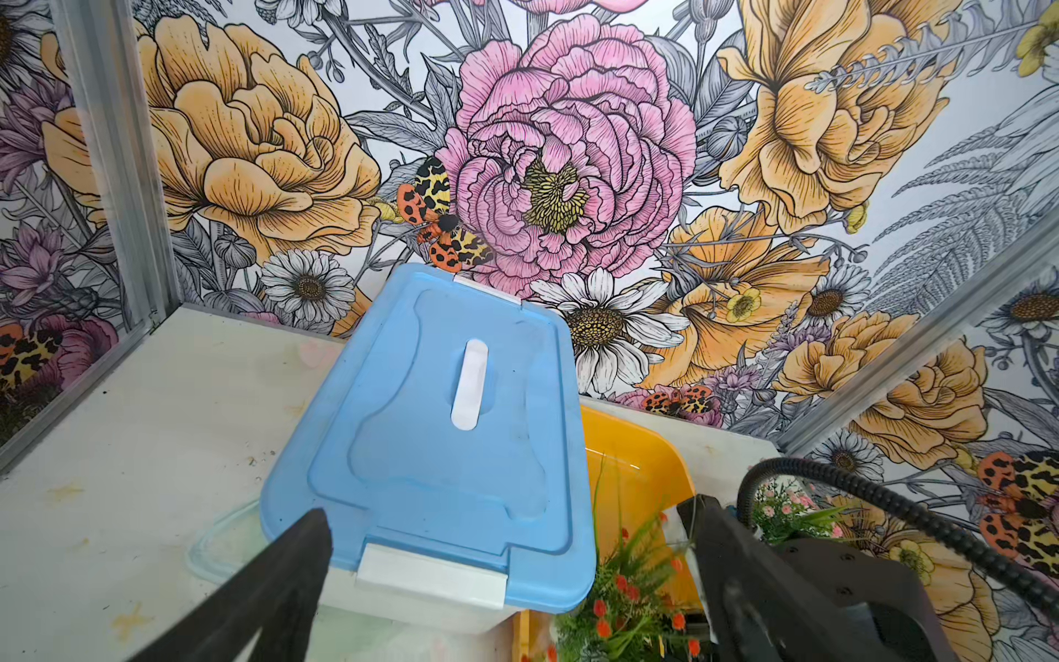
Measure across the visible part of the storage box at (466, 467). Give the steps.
Physical size ≈ 23.5 cm
Opposite edges: (308, 408), (591, 514)
Size in pixels = sqrt((591 - 308)^2 + (514 - 408)^2) = 302 px
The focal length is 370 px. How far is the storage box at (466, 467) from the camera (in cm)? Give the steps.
Distance = focal length * physical size / size in pixels = 370 * 23.5 / 302 = 28.8 cm
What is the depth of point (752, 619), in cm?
8.2
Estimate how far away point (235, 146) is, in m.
0.445
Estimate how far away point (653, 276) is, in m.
0.585
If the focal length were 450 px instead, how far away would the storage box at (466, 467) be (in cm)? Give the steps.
Distance = focal length * physical size / size in pixels = 450 * 23.5 / 302 = 35.0 cm
